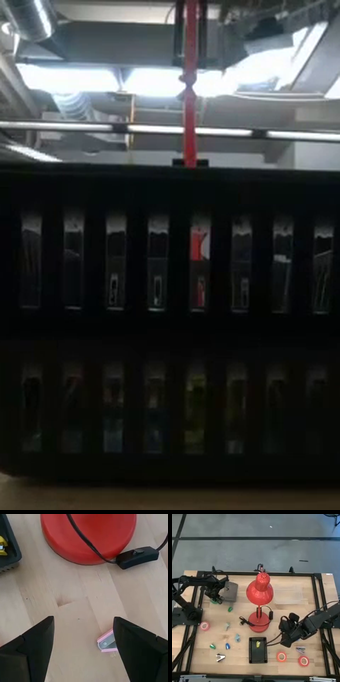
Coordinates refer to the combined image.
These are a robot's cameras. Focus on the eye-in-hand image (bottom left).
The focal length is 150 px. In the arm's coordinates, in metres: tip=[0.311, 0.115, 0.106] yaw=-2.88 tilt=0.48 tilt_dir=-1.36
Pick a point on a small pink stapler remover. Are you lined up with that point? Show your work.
Small pink stapler remover: pixel (106, 641)
Going straight down, the gripper lands at: (76, 619)
Gap right in the picture ≈ 0.044 m
Gap up in the picture ≈ -0.032 m
Picture right, in the arm's axes = (cos(yaw), sin(yaw)) = (cos(-2.88), sin(-2.88)) = (-0.966, -0.259)
Picture up, in the arm's axes = (-sin(yaw), cos(yaw)) = (0.259, -0.966)
Move = gap right · picture right + gap up · picture up = 0.044 · (-0.966, -0.259) + (-0.032) · (0.259, -0.966) = (-0.051, 0.020) m
Target = tip + move = (0.311, 0.115) + (-0.051, 0.020) = (0.260, 0.135) m
Distance to move = √((-0.051)² + 0.020²) = 0.055 m
Lined up (within 0.02 m)? 0.055 ≥ 0.02, so no
